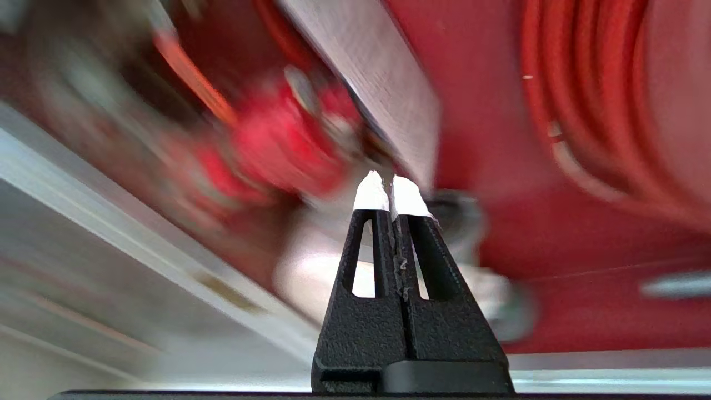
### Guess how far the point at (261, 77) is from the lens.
About 33.0 cm

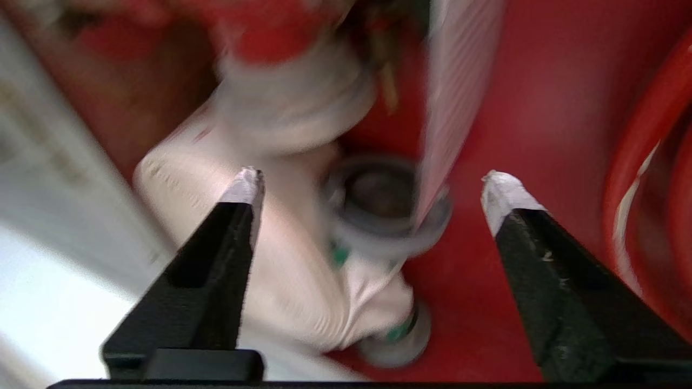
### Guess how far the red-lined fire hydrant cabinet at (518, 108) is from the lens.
About 24.5 cm

